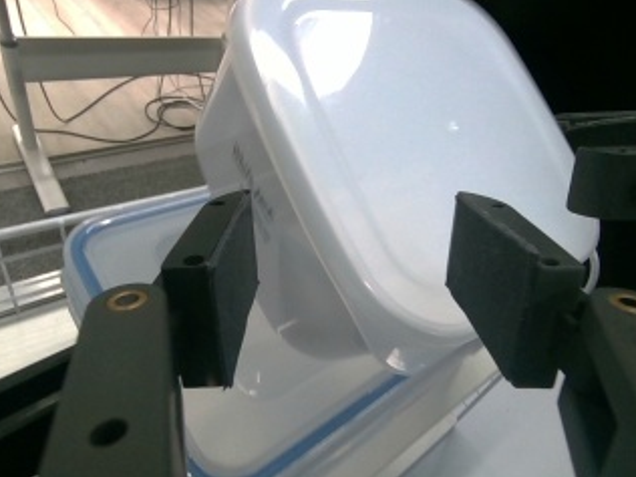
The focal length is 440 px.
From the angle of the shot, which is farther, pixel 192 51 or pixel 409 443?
pixel 192 51

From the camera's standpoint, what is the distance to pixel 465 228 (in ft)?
0.35

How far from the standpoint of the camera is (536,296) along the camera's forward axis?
7.9cm

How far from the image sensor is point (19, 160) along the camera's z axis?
4.893ft

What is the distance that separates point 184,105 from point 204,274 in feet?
6.95

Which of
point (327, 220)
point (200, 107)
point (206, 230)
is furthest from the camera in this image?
point (200, 107)

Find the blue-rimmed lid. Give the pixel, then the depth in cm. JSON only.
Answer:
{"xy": [113, 252], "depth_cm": 16.8}

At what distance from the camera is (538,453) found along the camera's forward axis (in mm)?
449

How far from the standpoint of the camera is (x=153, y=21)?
7.140 ft

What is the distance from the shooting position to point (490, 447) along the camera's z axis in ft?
1.45

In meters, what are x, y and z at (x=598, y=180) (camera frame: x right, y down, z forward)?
(0.091, -0.019, 0.140)

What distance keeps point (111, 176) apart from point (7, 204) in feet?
1.09

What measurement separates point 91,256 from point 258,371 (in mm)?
77

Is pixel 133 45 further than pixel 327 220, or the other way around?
pixel 133 45

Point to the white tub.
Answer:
(399, 168)

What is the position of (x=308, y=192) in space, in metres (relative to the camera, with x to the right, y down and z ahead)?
(-0.003, -0.014, 0.133)

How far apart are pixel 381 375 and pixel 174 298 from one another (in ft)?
0.32

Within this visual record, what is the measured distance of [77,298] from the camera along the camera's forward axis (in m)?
0.15

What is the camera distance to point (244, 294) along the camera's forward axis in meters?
0.10
